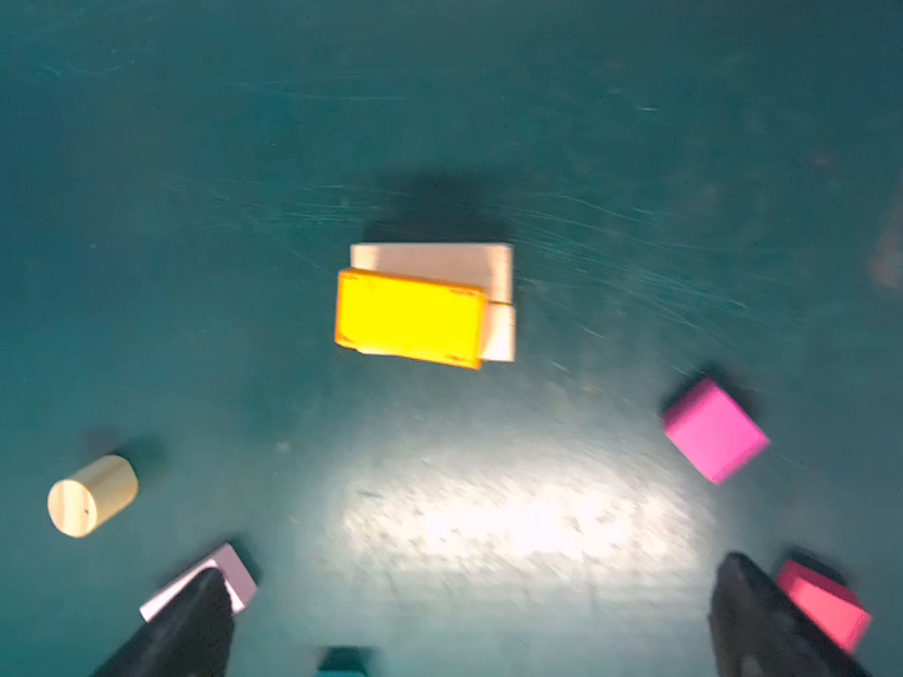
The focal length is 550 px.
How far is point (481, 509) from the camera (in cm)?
28.0
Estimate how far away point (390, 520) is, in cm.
29.0
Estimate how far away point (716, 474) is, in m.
0.242
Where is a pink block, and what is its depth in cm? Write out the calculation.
Pixel: (708, 426)
Opposite edges: (686, 456), (739, 408)
Size in pixels = sqrt((739 - 686)^2 + (456 - 408)^2) = 72 px
Physical size ≈ 3.0 cm
Distance = focal length * physical size / size in pixels = 550 * 3.0 / 72 = 22.9 cm
